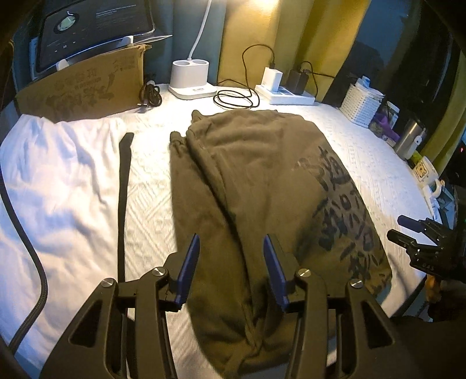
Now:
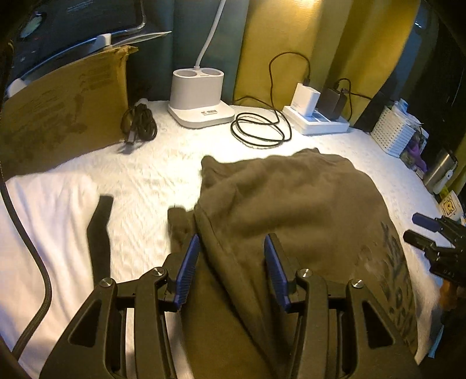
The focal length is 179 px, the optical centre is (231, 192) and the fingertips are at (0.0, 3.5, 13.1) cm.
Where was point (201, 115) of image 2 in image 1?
[193, 91]
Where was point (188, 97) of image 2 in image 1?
[183, 79]
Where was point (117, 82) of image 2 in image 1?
[137, 67]
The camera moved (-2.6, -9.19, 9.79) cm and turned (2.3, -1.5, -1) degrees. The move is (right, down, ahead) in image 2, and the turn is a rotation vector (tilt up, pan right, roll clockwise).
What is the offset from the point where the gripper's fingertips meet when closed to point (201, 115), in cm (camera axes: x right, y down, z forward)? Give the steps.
In image 1: (193, 91)
Lens distortion: too large to triangulate
Estimated depth: about 26.2 cm
Right of the camera: about -4.6 cm
Down from the camera: about -12.3 cm
Offset = (right, down, depth) - fingertips = (-4.6, -12.3, 26.2) - (0.0, 3.5, 13.1) = (-4.6, -15.8, 13.1) cm
If I closed now, would that point be between the fingertips? no
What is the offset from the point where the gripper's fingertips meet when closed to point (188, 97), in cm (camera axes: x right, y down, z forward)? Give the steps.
In image 1: (183, 79)
Lens distortion: too large to triangulate
Estimated depth: about 25.2 cm
Right of the camera: about -6.8 cm
Down from the camera: about -15.3 cm
Offset = (right, down, depth) - fingertips = (-6.8, -15.3, 25.2) - (0.0, 3.5, 13.1) = (-6.8, -18.8, 12.1) cm
If I closed now, would that point be between the fingertips? no
